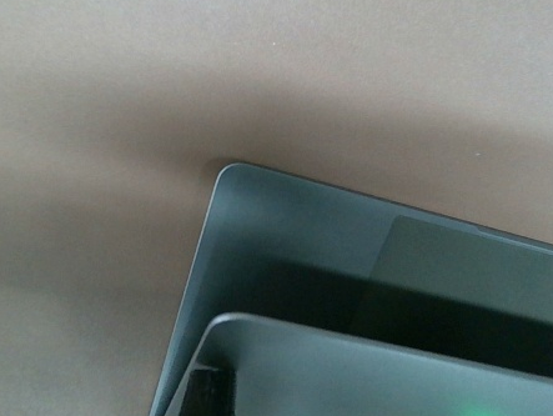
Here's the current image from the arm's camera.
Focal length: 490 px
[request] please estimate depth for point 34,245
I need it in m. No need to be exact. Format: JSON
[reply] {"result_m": 0.21}
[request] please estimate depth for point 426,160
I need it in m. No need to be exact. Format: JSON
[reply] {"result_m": 0.23}
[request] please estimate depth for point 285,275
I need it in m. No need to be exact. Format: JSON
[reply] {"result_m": 0.23}
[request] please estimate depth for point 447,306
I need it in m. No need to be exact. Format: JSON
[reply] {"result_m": 0.25}
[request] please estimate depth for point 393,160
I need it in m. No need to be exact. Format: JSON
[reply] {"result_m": 0.22}
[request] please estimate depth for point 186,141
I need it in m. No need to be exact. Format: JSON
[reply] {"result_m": 0.21}
